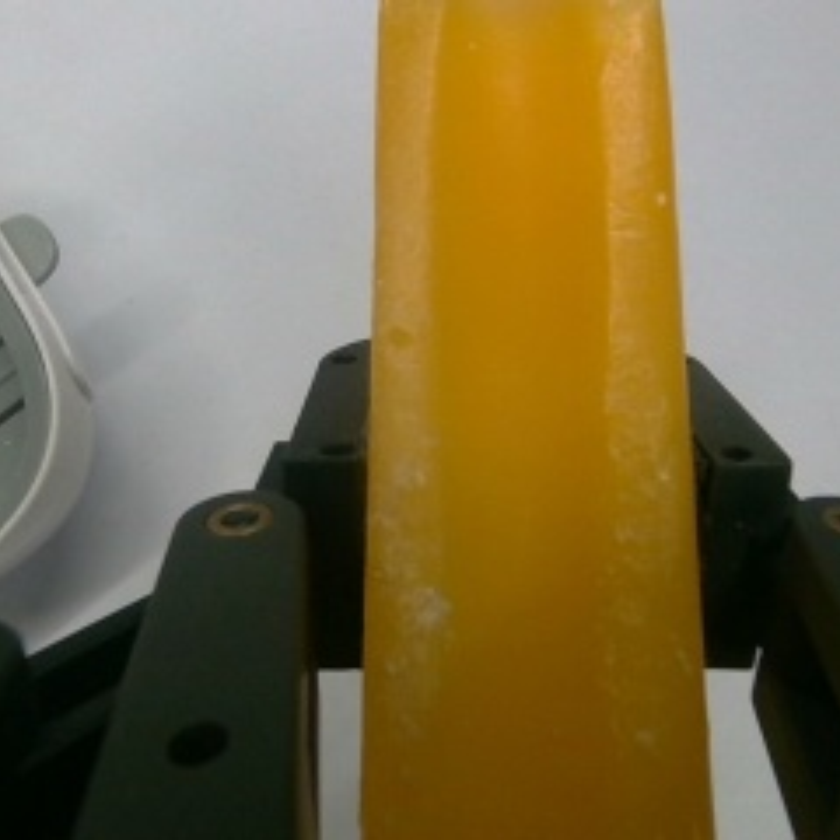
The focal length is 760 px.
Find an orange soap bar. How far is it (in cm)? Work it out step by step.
Location: (533, 614)
Endpoints: (372, 420), (687, 420)
Span in the image = 687 − 372 = 315 px
Actual span ≈ 3.2 cm
Distance = focal length × actual span / span in the image = 760 × 3.2 / 315 = 7.7 cm
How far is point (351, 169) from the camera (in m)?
0.25
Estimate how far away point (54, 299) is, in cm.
23.1
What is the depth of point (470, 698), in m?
0.07
